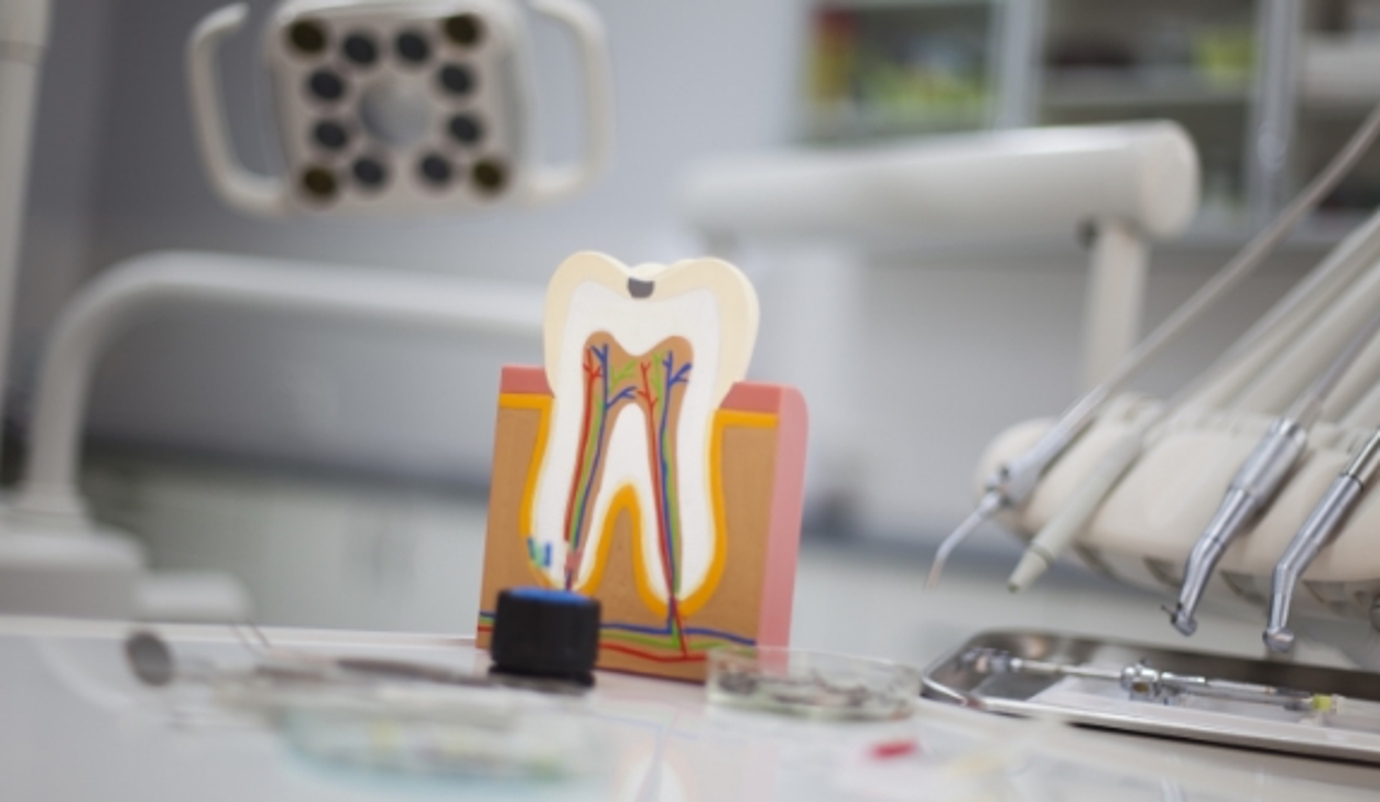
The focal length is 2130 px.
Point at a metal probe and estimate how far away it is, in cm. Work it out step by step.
Position in the image: (1143, 680)
Endpoints: (961, 661), (1311, 699)
Apparent span = sqrt((1311 - 961)^2 + (699 - 661)^2) = 352 px
Real span: about 14.5 cm
Depth = focal length * real span / apparent span = 2130 * 14.5 / 352 = 87.7 cm
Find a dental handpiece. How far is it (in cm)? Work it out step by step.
Position in the image: (1021, 474)
Endpoints: (925, 584), (1107, 385)
Apparent span = sqrt((1107 - 925)^2 + (584 - 385)^2) = 270 px
Real span: about 12.6 cm
Depth = focal length * real span / apparent span = 2130 * 12.6 / 270 = 99.4 cm
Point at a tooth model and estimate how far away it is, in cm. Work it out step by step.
Position in the image: (649, 464)
Endpoints: (630, 267), (673, 675)
Apparent span = sqrt((673 - 630)^2 + (675 - 267)^2) = 410 px
Real span: about 16.6 cm
Depth = focal length * real span / apparent span = 2130 * 16.6 / 410 = 86.2 cm
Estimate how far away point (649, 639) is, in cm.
85.2
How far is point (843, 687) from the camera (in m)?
0.810
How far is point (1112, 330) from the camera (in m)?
1.417
